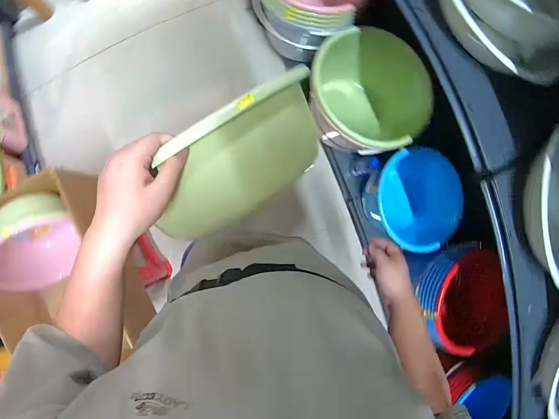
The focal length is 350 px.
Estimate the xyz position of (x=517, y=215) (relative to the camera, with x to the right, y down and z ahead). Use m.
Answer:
(0.483, 0.013, 0.573)

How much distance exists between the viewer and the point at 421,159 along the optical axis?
1.220 metres

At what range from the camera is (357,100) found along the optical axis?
1279mm

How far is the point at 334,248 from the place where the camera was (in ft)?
4.798

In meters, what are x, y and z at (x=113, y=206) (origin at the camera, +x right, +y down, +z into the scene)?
(-0.163, -0.003, 0.311)

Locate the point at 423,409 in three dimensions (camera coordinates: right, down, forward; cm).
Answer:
(13.8, 17.7, 25.4)

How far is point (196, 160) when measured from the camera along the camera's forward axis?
14.83 inches

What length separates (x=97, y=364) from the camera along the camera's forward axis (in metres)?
0.310

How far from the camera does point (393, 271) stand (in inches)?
23.05

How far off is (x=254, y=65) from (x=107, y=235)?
1.305 metres

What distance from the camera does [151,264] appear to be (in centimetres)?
135.9

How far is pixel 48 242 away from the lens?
0.849 meters

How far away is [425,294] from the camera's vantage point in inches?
40.15
